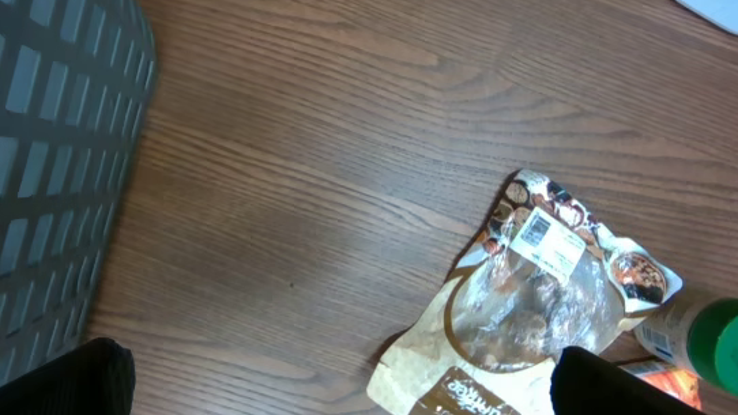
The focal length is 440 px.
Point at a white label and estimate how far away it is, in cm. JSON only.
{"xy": [548, 244], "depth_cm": 34.6}
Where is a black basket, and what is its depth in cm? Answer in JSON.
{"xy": [30, 57], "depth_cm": 18.0}
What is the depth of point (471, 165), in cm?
37.1
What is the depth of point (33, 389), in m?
0.069
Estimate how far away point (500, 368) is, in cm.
34.2
